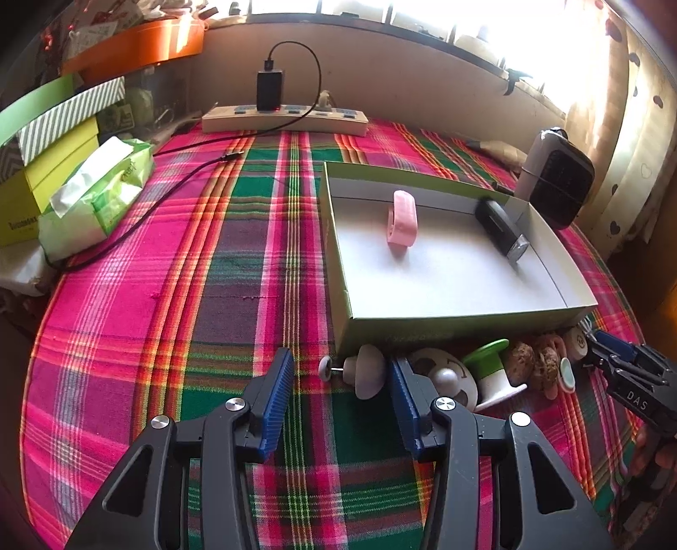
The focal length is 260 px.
Query: What's the distance from my viewpoint to the power strip at (284, 119)? Answer in a sentence.
Result: The depth is 31.5 cm.
Query: Seen from the camera, which is farther off, the point at (492, 403) or the pink clip at (402, 224)? Answer in a sentence.
Result: The pink clip at (402, 224) is more distant.
Query: Which is nearer to the camera, would you say: the grey mushroom-shaped knob at (364, 372) or the black bike light at (502, 229)? Tell me briefly.
Result: The grey mushroom-shaped knob, by the look of it.
Query: What's the depth of the point at (317, 366) in this frame? Answer in a sentence.
Result: The camera is 12.9 cm from the point at (317, 366).
Query: whether the point at (131, 364) is farther from the viewer than the point at (386, 237)
True or false?
Result: False
